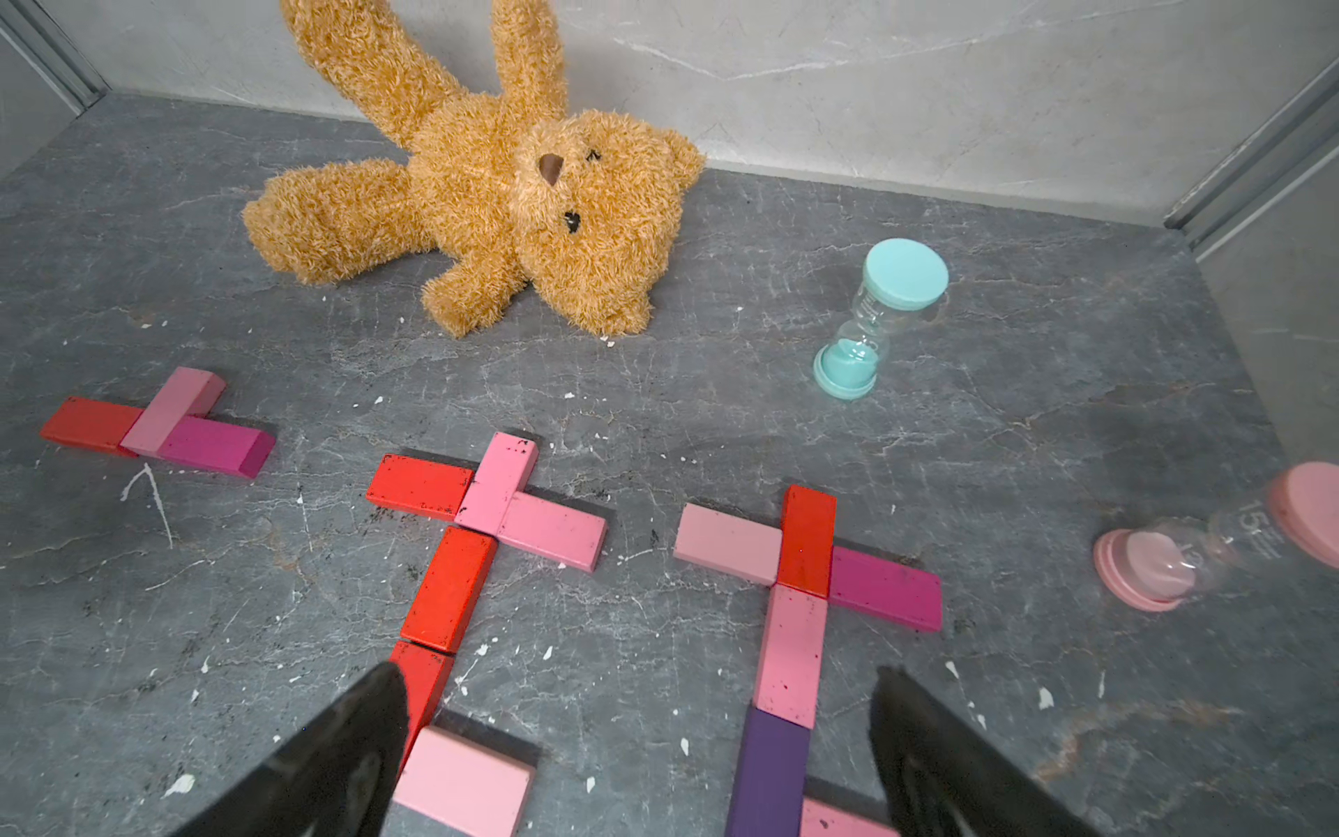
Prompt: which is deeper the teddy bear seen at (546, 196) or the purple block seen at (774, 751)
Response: teddy bear

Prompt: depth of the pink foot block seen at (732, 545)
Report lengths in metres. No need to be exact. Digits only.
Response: 0.28

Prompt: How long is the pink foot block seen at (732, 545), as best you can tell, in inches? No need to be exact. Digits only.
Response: 2

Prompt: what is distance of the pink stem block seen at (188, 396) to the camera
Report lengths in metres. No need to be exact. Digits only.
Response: 0.33

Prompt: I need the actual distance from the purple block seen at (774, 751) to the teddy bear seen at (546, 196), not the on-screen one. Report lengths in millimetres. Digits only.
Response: 315

